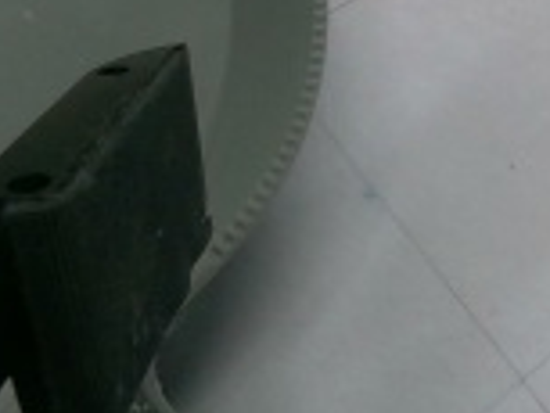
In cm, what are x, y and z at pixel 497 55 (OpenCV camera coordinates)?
(5.3, -3.6, 17.9)

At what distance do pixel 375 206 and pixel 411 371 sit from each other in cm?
3.6

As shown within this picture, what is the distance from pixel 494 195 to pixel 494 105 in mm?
23

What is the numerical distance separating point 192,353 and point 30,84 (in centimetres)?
6.9

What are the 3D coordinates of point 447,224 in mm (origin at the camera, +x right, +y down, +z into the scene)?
(37, 4, 164)

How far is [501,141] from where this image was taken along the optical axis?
171 millimetres

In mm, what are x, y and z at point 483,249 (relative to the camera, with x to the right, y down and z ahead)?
(44, 9, 162)

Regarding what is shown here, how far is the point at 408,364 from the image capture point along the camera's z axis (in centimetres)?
15.4

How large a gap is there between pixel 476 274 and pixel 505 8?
0.069m

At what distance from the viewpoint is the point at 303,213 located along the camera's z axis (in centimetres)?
16.7

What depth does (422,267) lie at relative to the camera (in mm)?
161

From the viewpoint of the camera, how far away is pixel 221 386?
0.154 m

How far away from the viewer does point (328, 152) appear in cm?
17.2

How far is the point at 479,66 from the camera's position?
178mm

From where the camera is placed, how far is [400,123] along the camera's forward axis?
17.4 cm

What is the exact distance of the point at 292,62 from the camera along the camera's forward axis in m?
0.165
